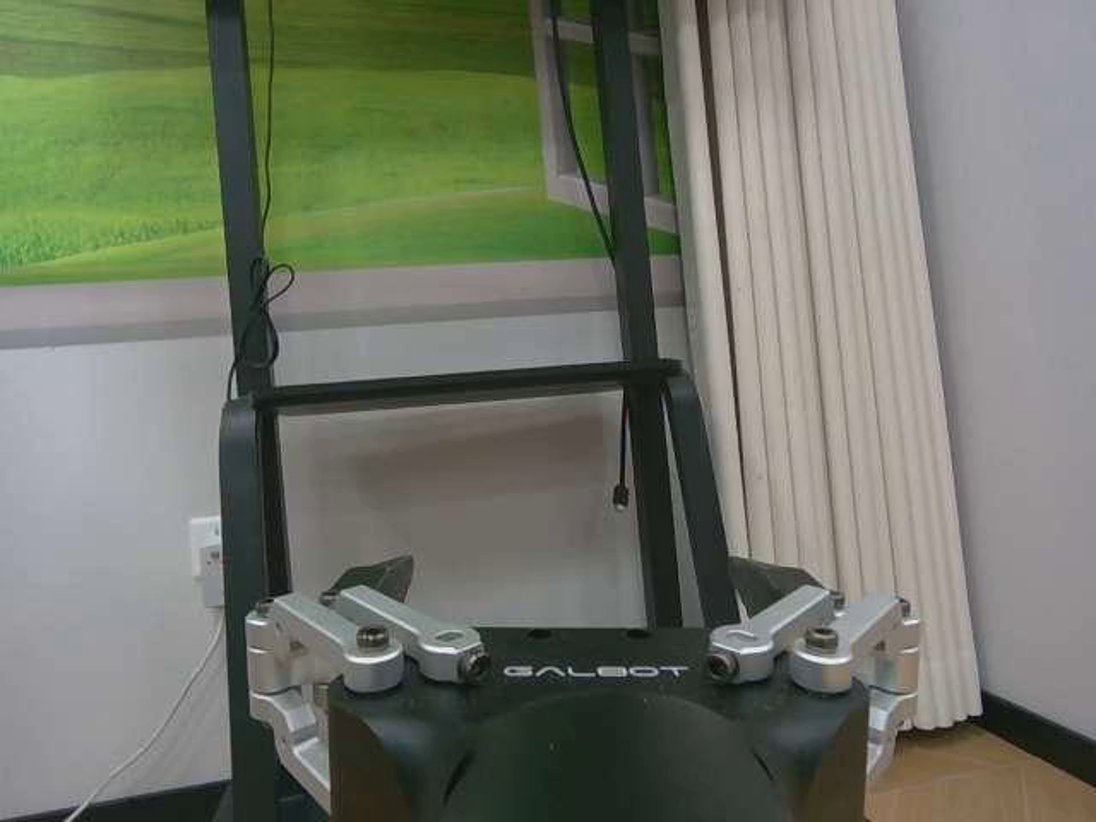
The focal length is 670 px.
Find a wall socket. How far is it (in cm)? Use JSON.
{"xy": [208, 548], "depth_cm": 92.2}
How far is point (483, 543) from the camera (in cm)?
100.9
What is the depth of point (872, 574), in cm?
97.6
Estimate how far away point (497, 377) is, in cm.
72.8
